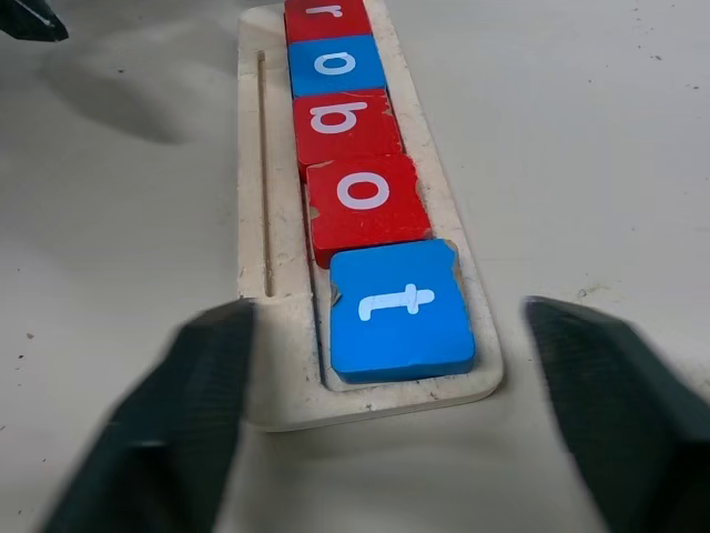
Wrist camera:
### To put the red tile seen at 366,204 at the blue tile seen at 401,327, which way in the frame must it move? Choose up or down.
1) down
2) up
1)

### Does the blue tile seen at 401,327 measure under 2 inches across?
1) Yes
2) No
1)

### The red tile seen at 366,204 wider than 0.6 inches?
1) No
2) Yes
2)

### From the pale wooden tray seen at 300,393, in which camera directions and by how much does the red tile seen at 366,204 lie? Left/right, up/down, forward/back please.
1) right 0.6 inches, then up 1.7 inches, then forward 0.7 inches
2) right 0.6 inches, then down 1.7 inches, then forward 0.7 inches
1)

